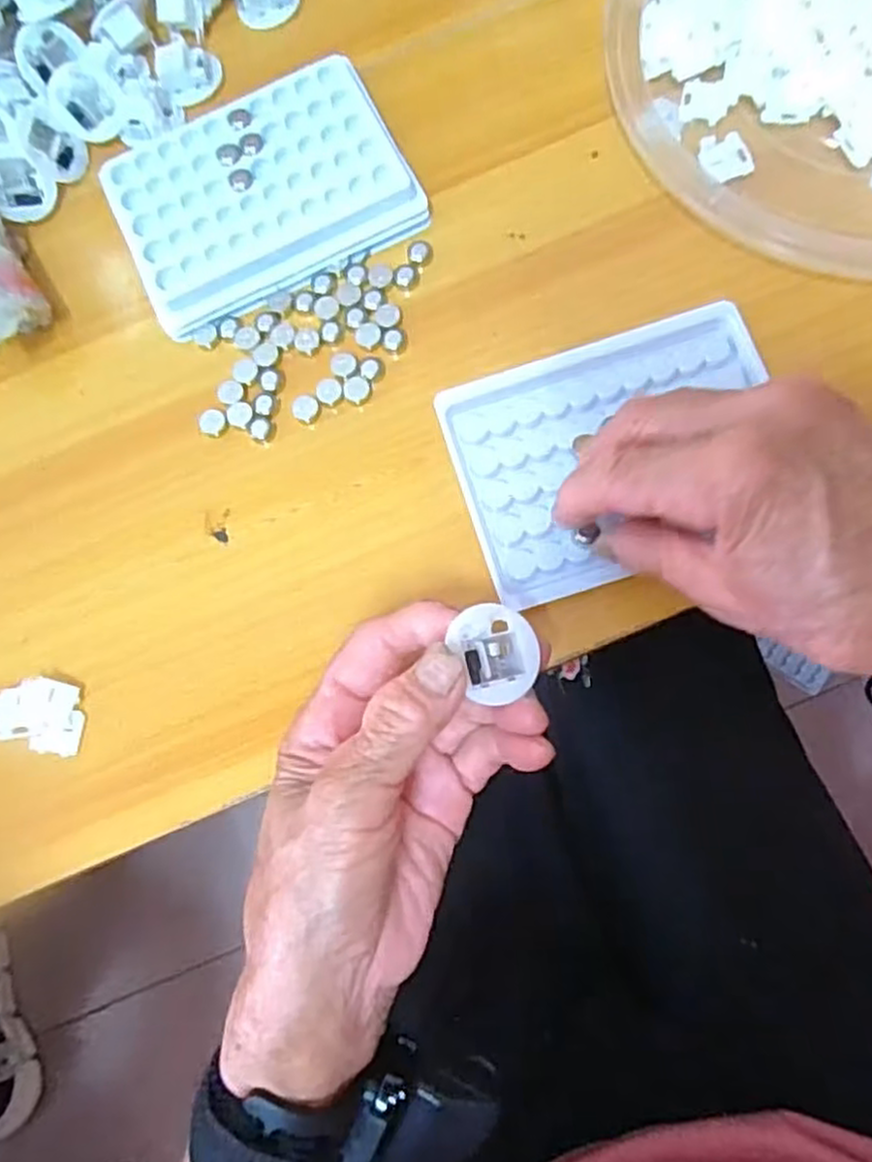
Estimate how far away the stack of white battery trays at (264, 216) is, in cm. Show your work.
Opposite edges: (130, 254), (391, 135)
Physical size ≈ 12.6 cm
Apparent size = √((391 − 130)² + (254 − 135)²) = 287 px
Focal length ≈ 740 px
Depth = focal length × physical size / apparent size = 740 × 12.6 / 287 = 32.5 cm
